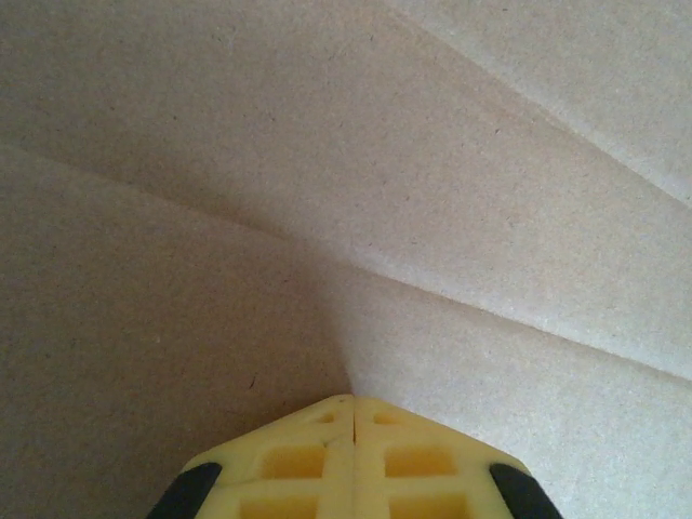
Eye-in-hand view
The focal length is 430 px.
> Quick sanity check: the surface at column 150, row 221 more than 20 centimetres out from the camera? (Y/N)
N.
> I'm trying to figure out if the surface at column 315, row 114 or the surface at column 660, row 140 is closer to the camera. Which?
The surface at column 315, row 114.
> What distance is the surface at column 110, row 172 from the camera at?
7.1 centimetres.
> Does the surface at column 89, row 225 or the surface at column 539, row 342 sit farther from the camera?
The surface at column 539, row 342.
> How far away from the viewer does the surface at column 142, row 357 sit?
7.6 centimetres.
